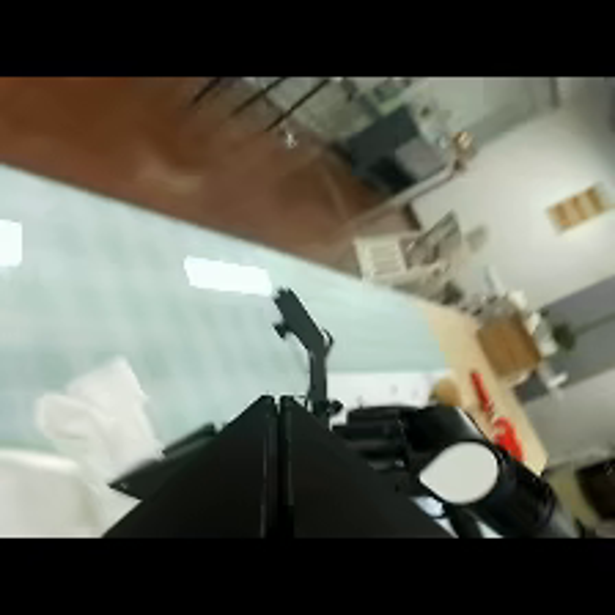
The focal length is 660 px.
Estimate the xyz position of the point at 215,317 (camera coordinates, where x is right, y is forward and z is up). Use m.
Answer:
(-0.097, 0.896, 0.001)

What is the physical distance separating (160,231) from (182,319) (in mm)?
136

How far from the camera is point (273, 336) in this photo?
40.29 inches

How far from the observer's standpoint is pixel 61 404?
583mm

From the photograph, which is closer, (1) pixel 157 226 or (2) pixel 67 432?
(2) pixel 67 432

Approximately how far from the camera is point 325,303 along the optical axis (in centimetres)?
132.5

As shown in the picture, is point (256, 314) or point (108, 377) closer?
point (108, 377)

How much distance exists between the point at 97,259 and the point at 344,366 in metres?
0.639

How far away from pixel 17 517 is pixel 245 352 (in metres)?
0.463

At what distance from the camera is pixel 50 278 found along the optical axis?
650 mm

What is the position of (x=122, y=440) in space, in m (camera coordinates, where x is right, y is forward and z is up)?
(-0.156, 0.627, -0.117)

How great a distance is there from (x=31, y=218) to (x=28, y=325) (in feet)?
0.436

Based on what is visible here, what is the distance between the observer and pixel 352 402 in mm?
1215

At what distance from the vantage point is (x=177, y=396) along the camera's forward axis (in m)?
0.736

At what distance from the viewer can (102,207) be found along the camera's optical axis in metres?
0.787

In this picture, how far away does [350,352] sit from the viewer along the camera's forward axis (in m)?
1.324

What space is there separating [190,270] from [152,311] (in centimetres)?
14.0

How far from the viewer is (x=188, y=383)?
2.515 ft

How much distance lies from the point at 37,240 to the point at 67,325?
95 mm

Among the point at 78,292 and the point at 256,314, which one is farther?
the point at 256,314

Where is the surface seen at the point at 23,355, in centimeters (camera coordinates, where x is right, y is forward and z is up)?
(-22.8, 57.1, -3.2)
